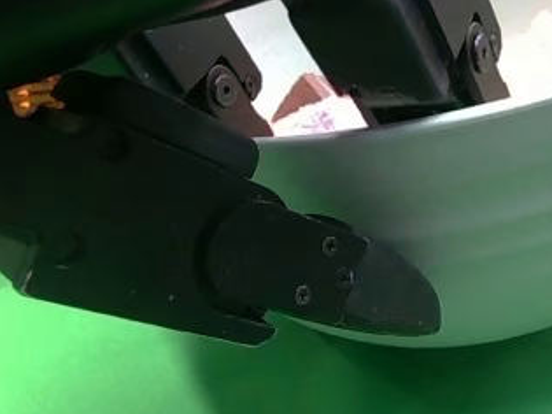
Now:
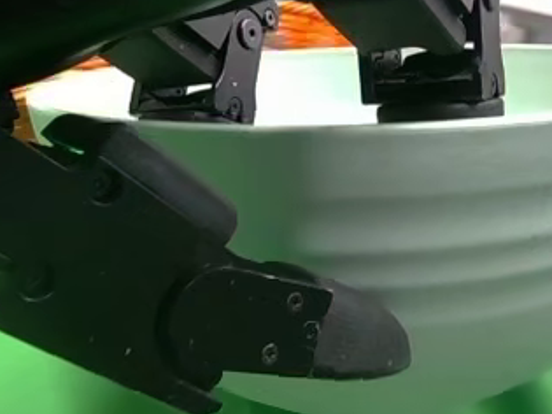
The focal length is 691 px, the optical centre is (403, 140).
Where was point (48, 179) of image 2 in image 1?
on the gripper
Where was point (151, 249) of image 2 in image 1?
on the gripper
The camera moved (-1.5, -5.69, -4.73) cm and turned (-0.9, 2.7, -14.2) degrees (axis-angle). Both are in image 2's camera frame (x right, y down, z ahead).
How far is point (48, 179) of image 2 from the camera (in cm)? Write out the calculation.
In image 1: it moves with the camera, so can't triangulate
Depth ~ 6.7 cm
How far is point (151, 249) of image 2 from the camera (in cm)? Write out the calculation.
In image 1: it moves with the camera, so can't triangulate
Depth ~ 7.4 cm
